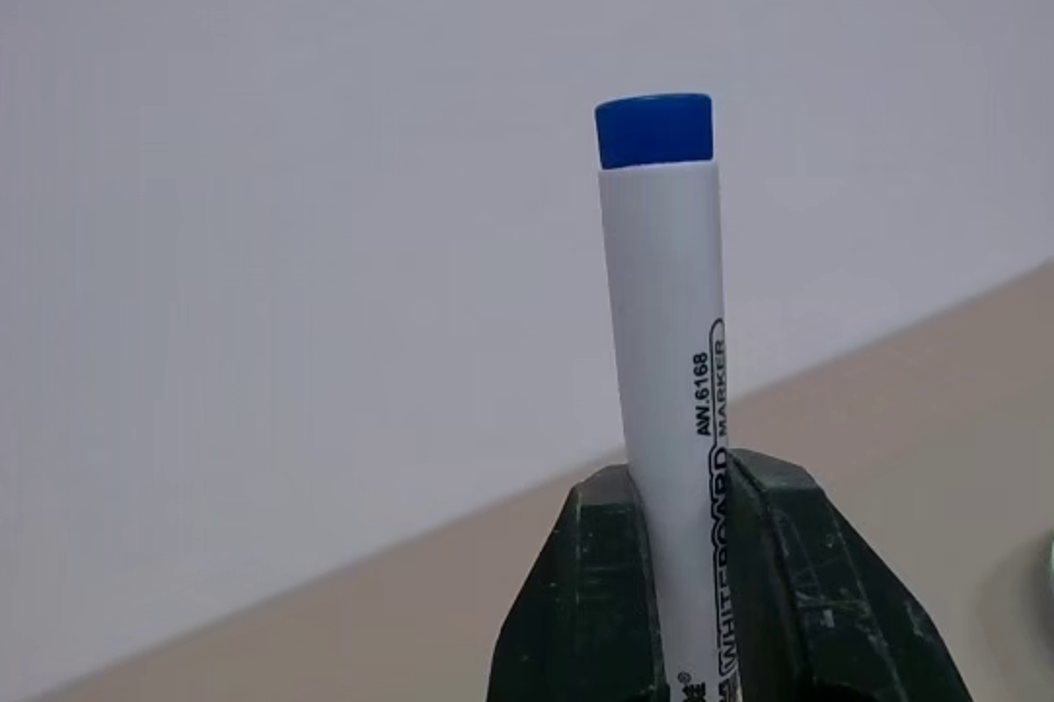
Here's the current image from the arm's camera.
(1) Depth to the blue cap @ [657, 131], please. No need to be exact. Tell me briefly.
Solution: The blue cap @ [657, 131] has a depth from the camera of 8 cm.
